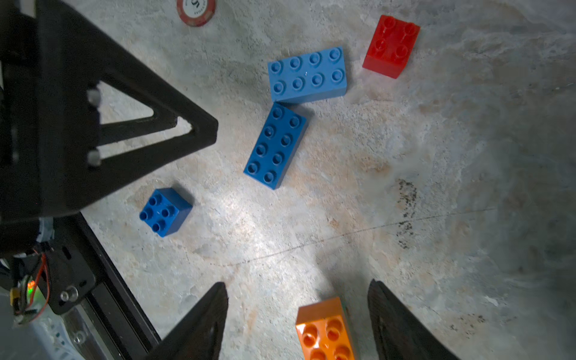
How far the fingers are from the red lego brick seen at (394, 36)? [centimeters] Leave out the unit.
18.5
